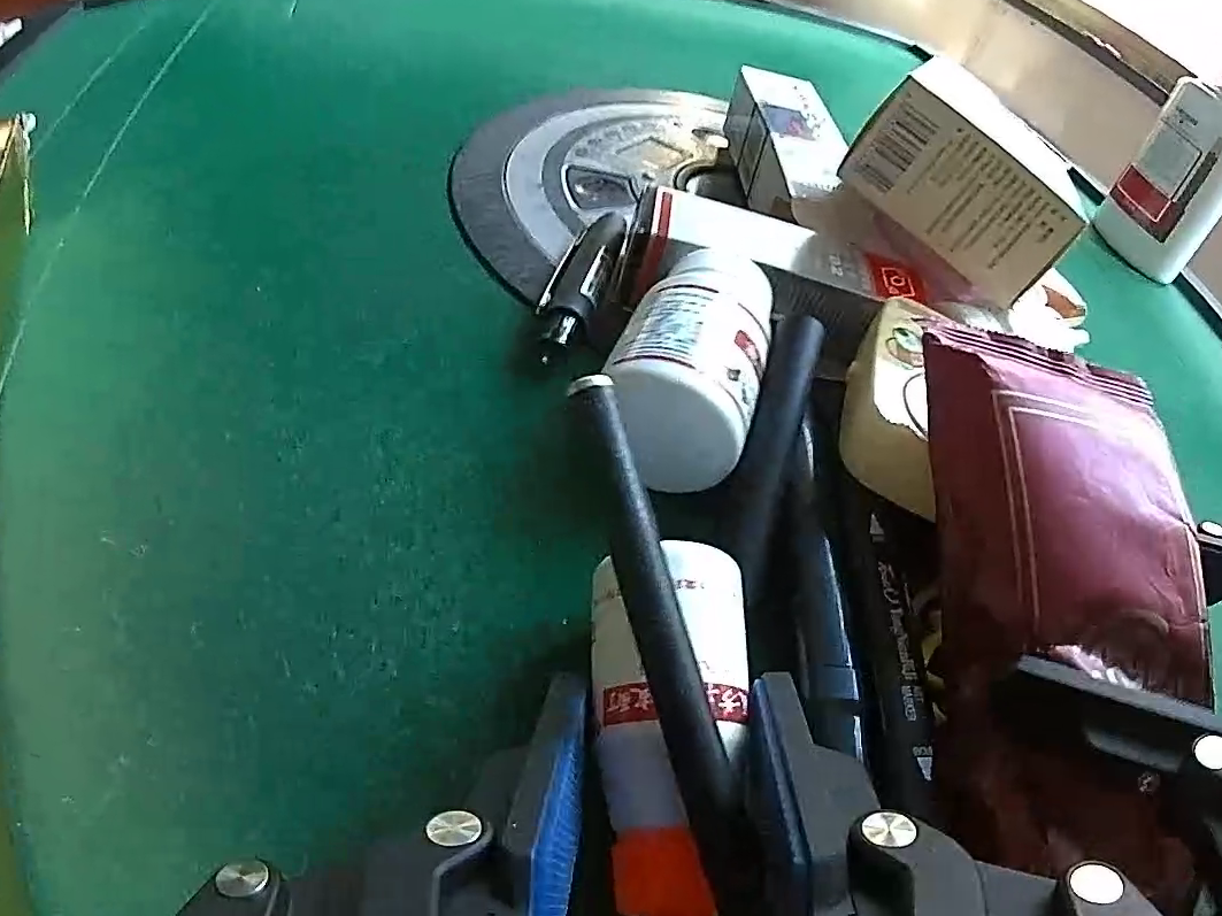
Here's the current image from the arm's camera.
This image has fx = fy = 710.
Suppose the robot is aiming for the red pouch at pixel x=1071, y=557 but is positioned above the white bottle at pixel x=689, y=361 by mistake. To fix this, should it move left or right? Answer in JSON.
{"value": "right"}
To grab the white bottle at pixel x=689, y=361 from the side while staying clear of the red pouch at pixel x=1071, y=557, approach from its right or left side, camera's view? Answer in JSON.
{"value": "left"}
